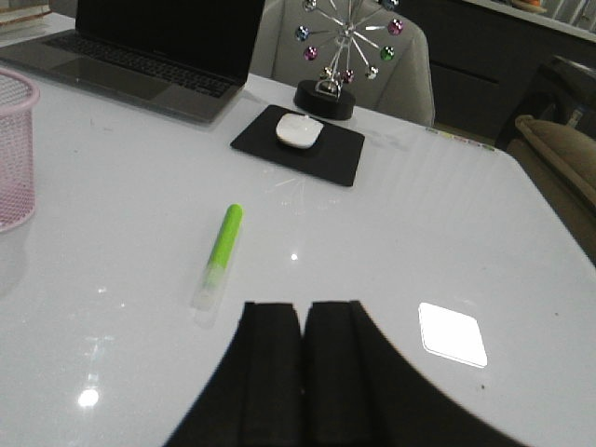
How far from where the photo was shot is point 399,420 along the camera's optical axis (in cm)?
7.4

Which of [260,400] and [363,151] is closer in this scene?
[260,400]

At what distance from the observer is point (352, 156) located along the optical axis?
660mm

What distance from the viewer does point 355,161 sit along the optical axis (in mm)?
648

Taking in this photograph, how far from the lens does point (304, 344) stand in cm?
10.4

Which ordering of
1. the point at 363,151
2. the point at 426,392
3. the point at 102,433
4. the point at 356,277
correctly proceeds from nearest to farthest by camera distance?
1. the point at 426,392
2. the point at 102,433
3. the point at 356,277
4. the point at 363,151

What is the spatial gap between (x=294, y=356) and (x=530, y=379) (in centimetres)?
34.6

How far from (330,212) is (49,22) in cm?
64.0

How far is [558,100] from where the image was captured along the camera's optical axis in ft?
6.031

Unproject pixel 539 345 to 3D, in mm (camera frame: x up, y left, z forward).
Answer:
(-117, -216, 408)

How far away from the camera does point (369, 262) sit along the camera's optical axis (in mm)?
447

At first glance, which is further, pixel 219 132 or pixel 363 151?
pixel 363 151

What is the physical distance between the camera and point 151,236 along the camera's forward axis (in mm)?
394

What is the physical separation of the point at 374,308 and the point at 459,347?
0.242 ft

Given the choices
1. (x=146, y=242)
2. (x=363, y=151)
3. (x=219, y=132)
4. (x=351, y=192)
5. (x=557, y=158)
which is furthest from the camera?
(x=557, y=158)

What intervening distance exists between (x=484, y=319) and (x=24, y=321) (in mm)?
367

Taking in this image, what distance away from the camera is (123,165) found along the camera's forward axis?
478mm

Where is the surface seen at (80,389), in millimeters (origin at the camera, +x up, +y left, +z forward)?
(-101, 122, 264)

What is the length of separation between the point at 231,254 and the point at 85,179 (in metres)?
0.164

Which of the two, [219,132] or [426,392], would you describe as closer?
[426,392]

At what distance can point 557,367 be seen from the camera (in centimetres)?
39.0

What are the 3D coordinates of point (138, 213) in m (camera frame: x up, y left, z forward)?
(-0.001, 0.142, 0.416)

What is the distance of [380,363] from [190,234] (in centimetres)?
33.9
